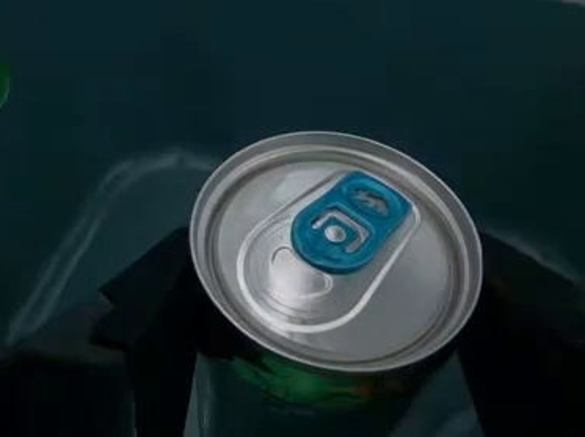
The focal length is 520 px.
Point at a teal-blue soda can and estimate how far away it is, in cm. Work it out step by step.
Location: (336, 249)
Opposite edges: (204, 287), (480, 281)
Size in pixels = √((480 − 204)² + (287 − 281)²) = 276 px
True size ≈ 4.4 cm
Depth = focal length × true size / size in pixels = 520 × 4.4 / 276 = 8.3 cm
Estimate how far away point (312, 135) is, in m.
0.101
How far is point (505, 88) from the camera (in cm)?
19.7
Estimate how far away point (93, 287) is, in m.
0.229
